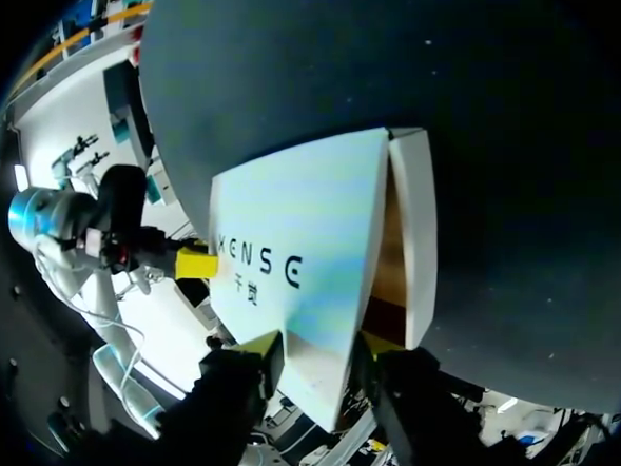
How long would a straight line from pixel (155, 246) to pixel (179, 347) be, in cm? 376.8 centimeters
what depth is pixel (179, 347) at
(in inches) 109.9 inches
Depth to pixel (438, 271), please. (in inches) 5.1 inches
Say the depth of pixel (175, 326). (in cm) 274.0 centimeters
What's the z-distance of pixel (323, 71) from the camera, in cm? 11.0 centimeters
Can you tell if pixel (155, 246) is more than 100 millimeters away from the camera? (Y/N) Y
